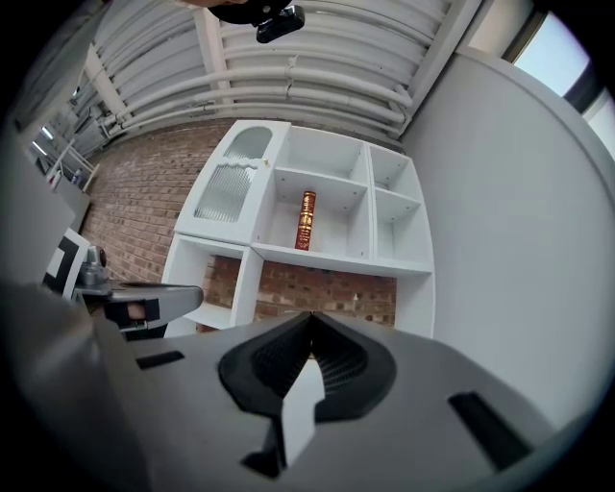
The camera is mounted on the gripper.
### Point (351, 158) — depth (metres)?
0.744 m.

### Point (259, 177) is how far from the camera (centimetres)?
48.4 cm.

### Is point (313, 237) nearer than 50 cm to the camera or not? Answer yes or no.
No.

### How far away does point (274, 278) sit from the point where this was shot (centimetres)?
70.6 cm.

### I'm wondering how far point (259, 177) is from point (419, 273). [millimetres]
734 mm.

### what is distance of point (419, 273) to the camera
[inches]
20.2 in.

